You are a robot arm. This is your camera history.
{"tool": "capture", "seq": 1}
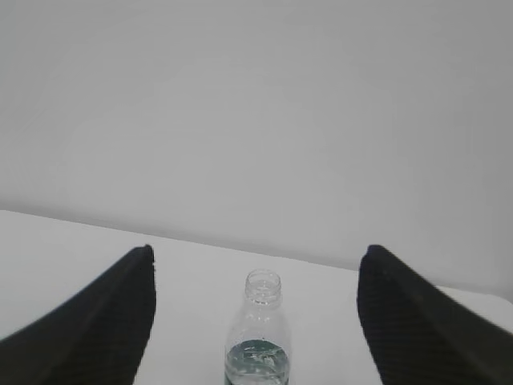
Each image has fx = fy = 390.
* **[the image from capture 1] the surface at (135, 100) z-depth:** 600 mm
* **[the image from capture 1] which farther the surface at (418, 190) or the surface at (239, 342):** the surface at (418, 190)
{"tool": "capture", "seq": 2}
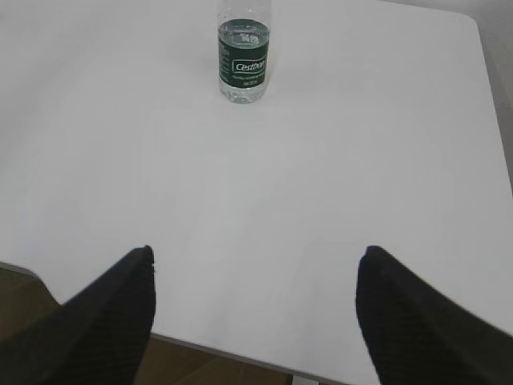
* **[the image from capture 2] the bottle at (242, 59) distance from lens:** 441 mm
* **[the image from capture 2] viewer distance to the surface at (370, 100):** 509 mm
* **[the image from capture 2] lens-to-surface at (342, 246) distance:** 378 mm
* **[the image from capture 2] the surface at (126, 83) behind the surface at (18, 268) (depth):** 151 mm
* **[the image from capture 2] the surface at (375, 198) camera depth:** 415 mm
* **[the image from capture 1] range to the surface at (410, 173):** 566 mm
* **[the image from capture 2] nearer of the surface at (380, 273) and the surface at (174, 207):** the surface at (380, 273)
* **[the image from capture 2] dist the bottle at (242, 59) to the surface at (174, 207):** 181 mm
